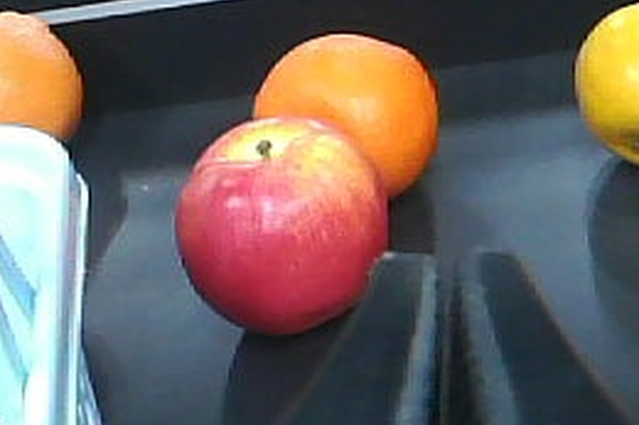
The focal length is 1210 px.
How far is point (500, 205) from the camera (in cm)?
63.6
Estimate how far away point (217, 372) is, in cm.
54.7
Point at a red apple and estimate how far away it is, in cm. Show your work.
Position in the image: (281, 212)
Edge pixels: (230, 317), (334, 130)
Apparent span = sqrt((334 - 230)**2 + (317 - 130)**2) = 214 px
Physical span ~ 9.5 cm
Distance = focal length * physical span / apparent span = 1210 * 9.5 / 214 = 53.7 cm
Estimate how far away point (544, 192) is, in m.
0.640
